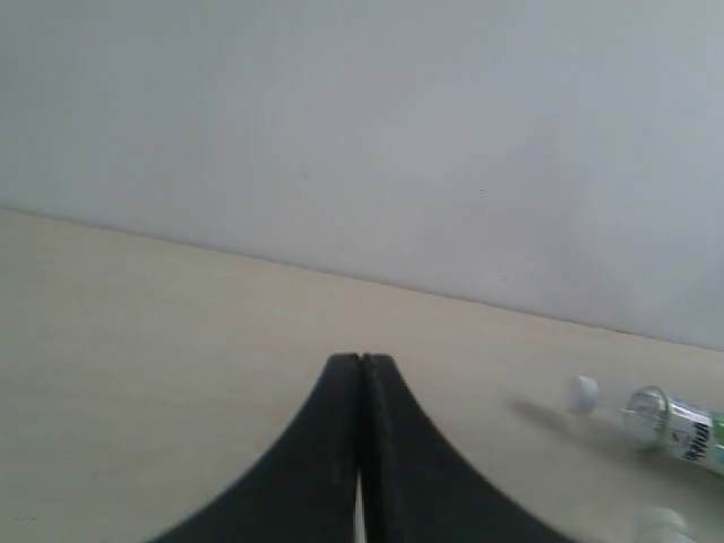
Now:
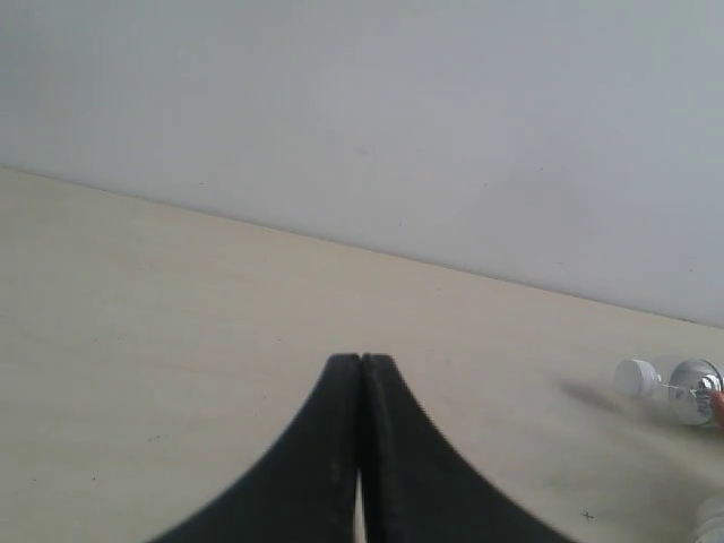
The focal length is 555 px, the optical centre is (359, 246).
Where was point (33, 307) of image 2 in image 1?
out of view
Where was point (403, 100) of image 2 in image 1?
[343, 124]
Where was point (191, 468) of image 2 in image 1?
[126, 506]
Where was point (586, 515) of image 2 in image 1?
hidden
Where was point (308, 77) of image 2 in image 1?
[248, 101]
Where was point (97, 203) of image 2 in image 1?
[29, 229]
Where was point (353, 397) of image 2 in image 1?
on the gripper
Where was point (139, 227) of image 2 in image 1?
[74, 254]
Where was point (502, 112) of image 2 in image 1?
[440, 136]
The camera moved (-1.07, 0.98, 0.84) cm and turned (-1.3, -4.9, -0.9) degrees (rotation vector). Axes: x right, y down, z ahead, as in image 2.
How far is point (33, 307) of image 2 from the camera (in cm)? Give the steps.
Match in image 1: out of view, so can't triangulate
Depth ≈ 44.3 cm
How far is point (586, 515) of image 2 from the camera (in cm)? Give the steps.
Match in image 1: hidden, so can't triangulate
Depth ≈ 42.3 cm
